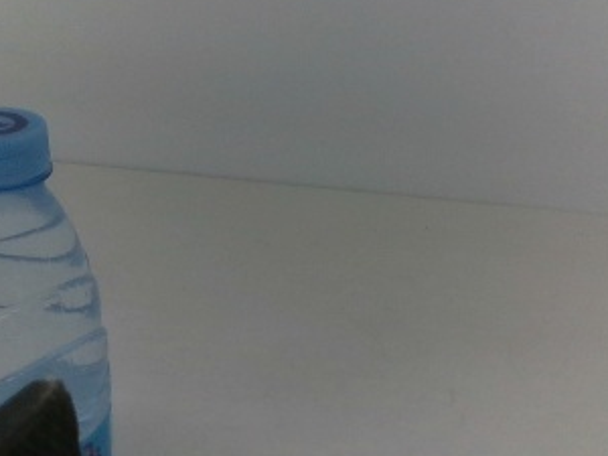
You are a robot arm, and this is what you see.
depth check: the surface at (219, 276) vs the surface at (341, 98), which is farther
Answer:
the surface at (341, 98)
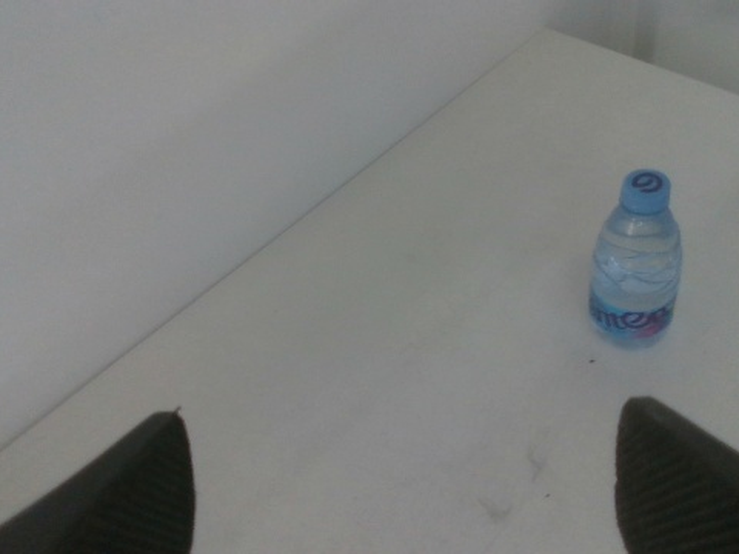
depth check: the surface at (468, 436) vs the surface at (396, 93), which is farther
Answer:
the surface at (396, 93)
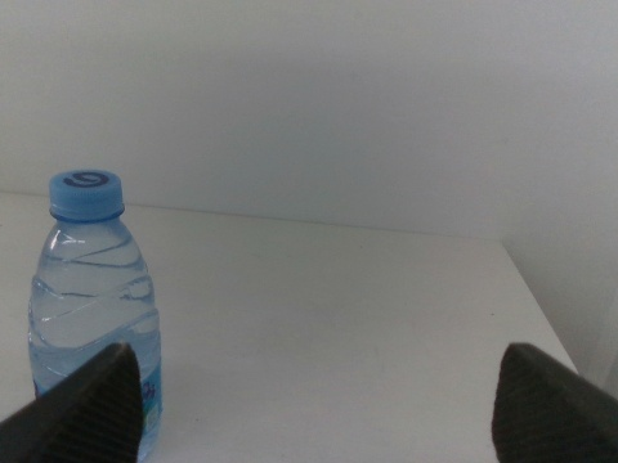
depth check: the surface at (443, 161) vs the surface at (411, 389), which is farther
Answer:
the surface at (443, 161)
